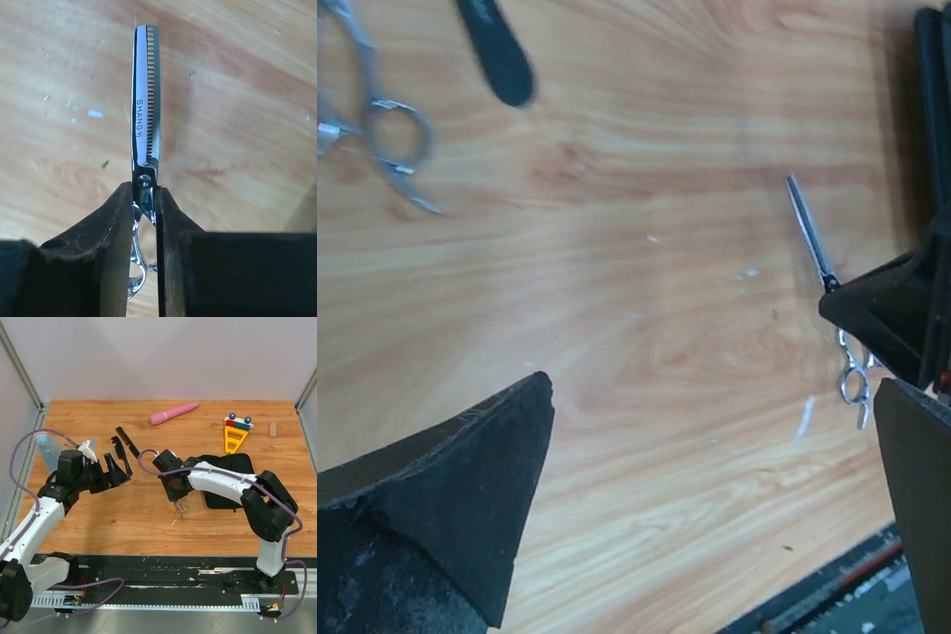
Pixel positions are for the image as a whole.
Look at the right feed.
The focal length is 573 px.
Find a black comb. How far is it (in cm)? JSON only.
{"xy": [500, 56], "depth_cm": 23.8}
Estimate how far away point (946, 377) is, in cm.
26.3
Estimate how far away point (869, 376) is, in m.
0.412
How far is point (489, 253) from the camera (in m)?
0.244
